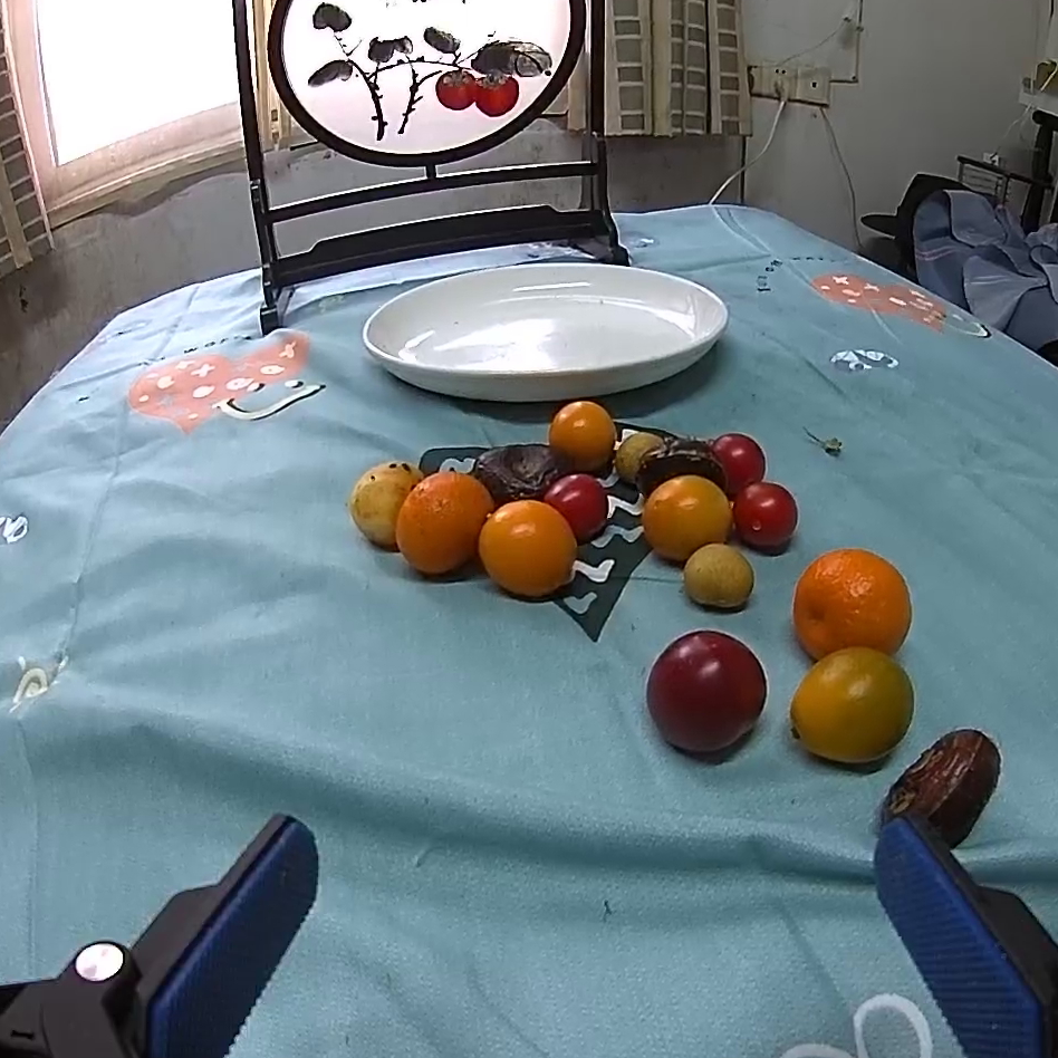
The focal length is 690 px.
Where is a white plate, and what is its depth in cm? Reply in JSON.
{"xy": [548, 329], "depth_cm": 47.9}
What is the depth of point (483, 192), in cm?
108.2
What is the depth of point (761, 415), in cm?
38.9
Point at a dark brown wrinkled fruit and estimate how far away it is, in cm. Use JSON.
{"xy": [951, 782], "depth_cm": 17.1}
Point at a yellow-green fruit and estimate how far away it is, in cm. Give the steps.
Position in the image: (381, 490)
Edges: (366, 537), (394, 463)
Span in pixels = √((394 − 366)² + (537 − 463)²) = 79 px
Actual span ≈ 3.6 cm
Depth = focal length × actual span / span in pixels = 690 × 3.6 / 79 = 31.4 cm
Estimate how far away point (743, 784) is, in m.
0.213
